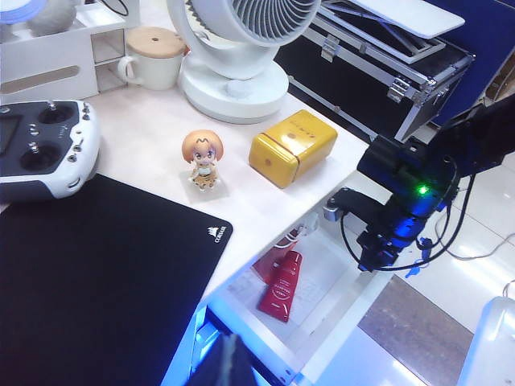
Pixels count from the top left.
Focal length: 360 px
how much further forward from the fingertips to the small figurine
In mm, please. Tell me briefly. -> 384 mm.
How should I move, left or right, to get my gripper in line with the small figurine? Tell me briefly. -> Left!
